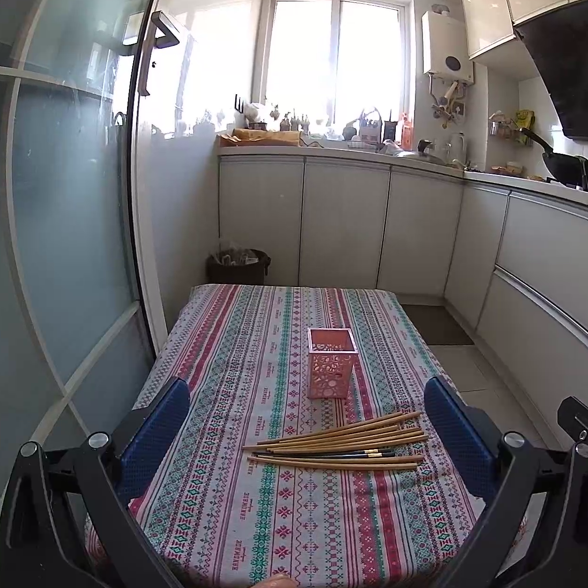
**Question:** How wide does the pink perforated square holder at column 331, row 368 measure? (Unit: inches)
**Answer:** 3.0 in

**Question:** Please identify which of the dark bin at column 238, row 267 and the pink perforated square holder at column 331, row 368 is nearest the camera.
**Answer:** the pink perforated square holder

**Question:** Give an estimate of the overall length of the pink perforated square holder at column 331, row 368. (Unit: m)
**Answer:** 0.127 m

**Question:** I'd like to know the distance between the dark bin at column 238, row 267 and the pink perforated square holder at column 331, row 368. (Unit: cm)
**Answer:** 81.1 cm

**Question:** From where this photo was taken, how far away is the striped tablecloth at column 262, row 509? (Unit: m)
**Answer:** 0.290 m

